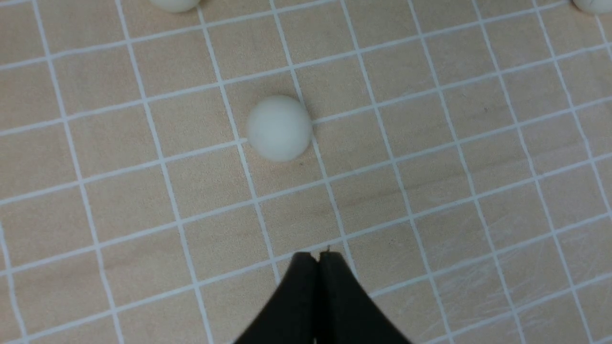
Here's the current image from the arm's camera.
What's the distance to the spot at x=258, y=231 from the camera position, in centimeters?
27.0
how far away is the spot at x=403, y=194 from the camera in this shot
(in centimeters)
28.8
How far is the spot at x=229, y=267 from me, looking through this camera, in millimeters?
264
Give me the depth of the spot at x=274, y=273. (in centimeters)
26.8
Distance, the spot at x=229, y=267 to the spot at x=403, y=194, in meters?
0.122
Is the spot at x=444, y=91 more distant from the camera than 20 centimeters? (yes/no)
Yes.
